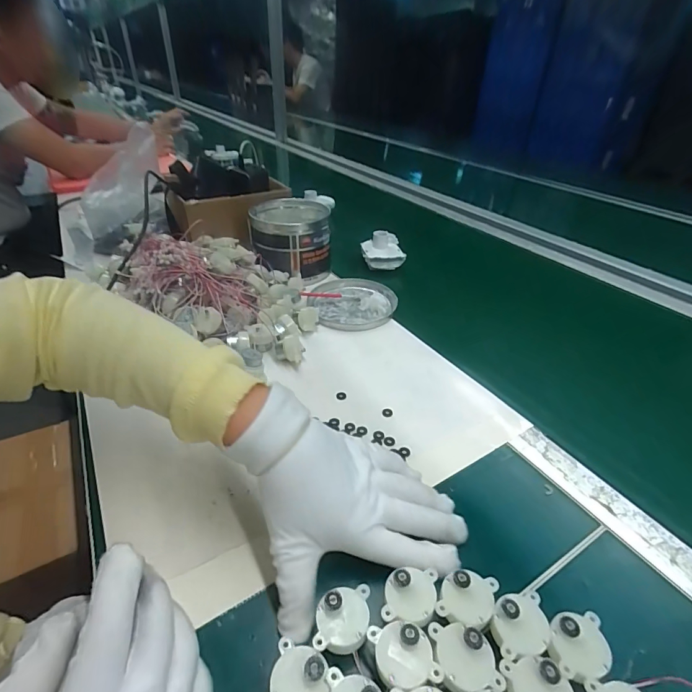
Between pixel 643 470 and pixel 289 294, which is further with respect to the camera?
pixel 643 470

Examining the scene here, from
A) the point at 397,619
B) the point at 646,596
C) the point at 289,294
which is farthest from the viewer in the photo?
the point at 289,294

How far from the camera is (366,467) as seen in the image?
300 millimetres

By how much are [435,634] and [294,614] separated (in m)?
0.09

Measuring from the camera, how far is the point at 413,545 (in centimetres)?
28.4

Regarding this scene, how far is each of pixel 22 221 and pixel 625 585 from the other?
1487 mm

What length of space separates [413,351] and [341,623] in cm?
31.6

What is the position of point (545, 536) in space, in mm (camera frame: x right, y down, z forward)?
(157, 149, 313)

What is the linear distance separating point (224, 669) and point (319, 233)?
1.691 ft

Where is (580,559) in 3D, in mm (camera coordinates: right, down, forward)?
(174, 159, 297)

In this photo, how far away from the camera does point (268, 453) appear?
0.25 meters

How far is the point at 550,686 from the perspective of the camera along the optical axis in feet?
0.71

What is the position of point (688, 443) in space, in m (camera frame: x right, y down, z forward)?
(0.749, 0.212, 0.872)

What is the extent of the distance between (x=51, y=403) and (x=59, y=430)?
4.9cm

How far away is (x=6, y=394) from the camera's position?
283 mm

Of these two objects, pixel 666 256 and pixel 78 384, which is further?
pixel 666 256

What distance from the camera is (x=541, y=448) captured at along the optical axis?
1.250 ft

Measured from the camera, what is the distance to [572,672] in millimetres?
221

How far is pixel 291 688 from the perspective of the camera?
21.3 centimetres

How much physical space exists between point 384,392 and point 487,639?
0.785 feet

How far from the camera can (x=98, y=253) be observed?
704 millimetres

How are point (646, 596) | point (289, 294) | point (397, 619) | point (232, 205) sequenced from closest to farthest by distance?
point (397, 619) < point (646, 596) < point (289, 294) < point (232, 205)
